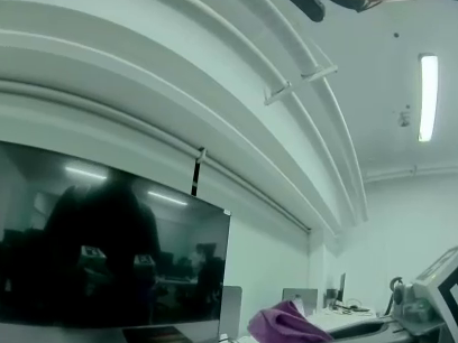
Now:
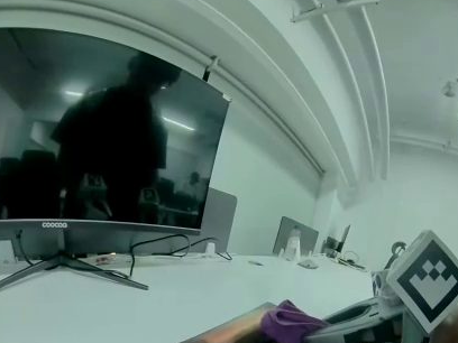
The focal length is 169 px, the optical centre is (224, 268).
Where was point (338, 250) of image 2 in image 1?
[339, 299]
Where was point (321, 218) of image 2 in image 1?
[316, 273]
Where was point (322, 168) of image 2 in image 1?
[308, 227]
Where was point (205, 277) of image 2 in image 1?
out of view
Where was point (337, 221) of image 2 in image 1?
[331, 271]
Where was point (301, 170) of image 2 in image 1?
[290, 235]
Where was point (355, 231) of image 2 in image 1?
[351, 278]
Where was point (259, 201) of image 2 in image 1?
[258, 273]
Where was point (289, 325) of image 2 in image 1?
moved
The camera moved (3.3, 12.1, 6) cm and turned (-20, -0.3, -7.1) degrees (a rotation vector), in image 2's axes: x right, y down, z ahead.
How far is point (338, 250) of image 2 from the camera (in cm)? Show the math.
In image 1: (339, 299)
Lens distortion: too large to triangulate
Depth ≈ 189.5 cm
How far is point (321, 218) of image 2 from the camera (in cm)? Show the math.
In image 1: (316, 273)
Lens distortion: too large to triangulate
Depth ≈ 181.2 cm
